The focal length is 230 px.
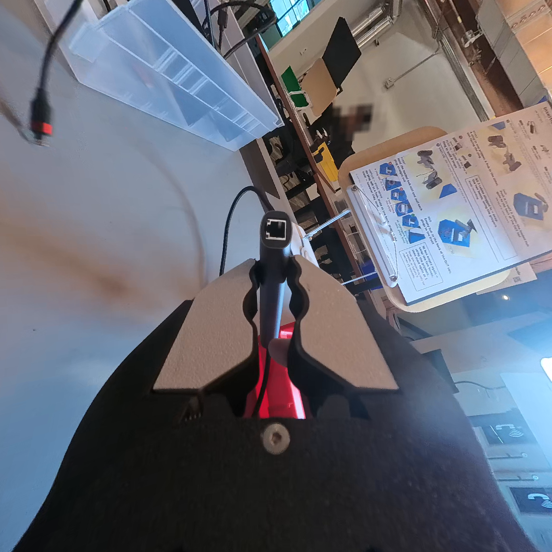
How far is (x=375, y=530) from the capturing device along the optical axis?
38mm

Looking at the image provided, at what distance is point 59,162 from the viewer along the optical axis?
0.157 meters

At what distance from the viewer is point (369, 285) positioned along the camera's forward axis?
1323mm

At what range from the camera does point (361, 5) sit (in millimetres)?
3883

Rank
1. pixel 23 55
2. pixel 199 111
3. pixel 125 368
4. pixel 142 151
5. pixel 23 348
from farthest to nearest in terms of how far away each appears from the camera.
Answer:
pixel 199 111, pixel 142 151, pixel 23 55, pixel 23 348, pixel 125 368

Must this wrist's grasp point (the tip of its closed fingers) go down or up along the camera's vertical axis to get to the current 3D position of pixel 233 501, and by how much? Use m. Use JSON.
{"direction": "down", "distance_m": 0.048}

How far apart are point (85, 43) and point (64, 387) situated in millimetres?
233

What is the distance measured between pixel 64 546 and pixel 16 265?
0.139 metres

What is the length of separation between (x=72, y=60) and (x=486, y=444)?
232.90 inches

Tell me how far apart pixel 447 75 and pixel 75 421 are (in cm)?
561.5

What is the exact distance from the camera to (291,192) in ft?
6.883

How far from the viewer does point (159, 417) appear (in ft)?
0.186

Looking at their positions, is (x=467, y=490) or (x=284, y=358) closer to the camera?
(x=467, y=490)

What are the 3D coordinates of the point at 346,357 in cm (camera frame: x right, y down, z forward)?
(2.2, 2.5, 7.2)

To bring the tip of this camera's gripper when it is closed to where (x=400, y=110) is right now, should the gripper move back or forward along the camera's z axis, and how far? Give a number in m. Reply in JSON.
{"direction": "forward", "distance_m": 3.814}

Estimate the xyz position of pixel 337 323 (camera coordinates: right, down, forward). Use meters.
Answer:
(0.022, 0.017, 0.084)

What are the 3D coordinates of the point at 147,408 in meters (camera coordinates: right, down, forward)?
(-0.032, 0.033, 0.058)

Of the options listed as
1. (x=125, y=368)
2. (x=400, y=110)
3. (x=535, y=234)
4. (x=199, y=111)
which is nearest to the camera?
(x=125, y=368)

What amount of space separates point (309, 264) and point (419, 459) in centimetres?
8.5

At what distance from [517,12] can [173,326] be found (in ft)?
12.773

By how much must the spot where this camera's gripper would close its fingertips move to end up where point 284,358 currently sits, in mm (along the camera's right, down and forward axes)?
(5, 54, -17)

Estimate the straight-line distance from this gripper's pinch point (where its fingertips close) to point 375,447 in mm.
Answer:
108

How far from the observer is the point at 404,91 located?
3.925m

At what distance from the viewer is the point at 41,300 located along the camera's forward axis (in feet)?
0.402

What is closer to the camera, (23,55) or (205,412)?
(205,412)

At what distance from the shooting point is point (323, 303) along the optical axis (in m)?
0.093

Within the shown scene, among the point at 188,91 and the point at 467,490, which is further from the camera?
the point at 188,91
